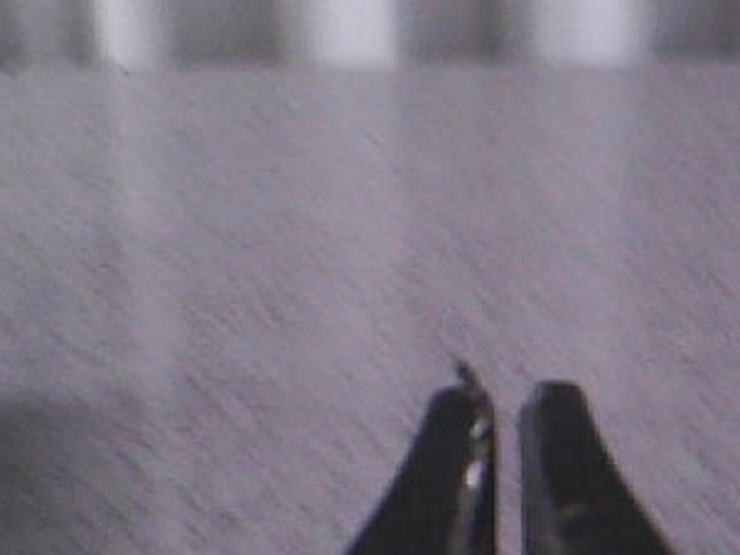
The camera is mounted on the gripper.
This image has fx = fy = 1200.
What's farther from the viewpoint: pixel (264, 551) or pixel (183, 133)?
pixel (183, 133)
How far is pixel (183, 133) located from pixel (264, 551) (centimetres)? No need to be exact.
31 cm
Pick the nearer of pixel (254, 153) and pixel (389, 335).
pixel (389, 335)
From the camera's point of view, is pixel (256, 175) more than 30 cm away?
yes
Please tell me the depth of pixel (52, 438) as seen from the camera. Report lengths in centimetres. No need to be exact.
34 cm
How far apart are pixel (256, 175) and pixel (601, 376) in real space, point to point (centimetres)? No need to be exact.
21 cm
